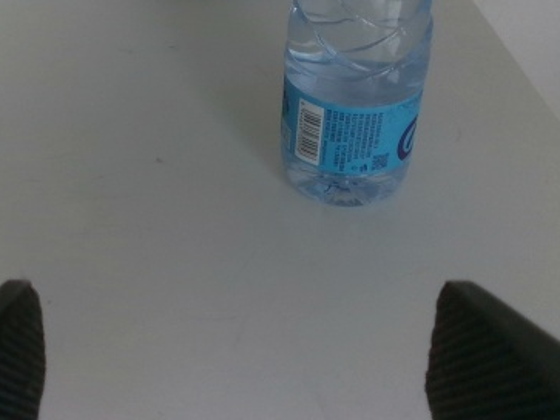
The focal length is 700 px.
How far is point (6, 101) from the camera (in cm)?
44.0
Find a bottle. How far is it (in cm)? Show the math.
Location: (358, 44)
Endpoints: (288, 23), (429, 41)
Apparent size = √((429 - 288)² + (41 - 23)²) = 142 px
Actual size ≈ 6.3 cm
Distance from the camera = focal length × actual size / apparent size = 700 × 6.3 / 142 = 31.1 cm
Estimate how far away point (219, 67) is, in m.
0.479
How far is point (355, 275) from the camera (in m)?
0.318
